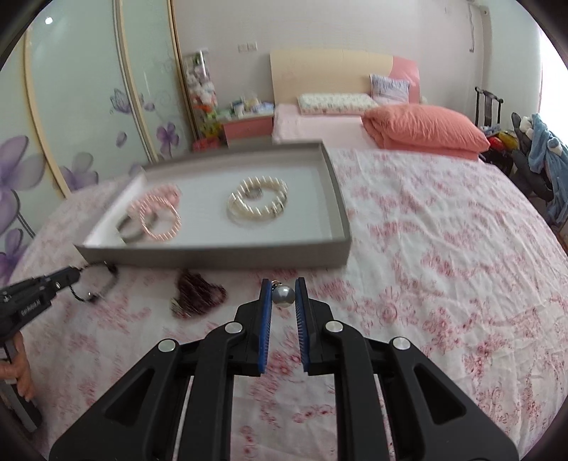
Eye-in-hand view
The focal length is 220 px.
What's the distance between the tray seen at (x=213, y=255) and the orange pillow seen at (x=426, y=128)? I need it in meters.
1.145
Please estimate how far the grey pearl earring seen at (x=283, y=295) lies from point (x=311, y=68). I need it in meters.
2.140
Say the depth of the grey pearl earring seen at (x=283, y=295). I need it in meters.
0.121
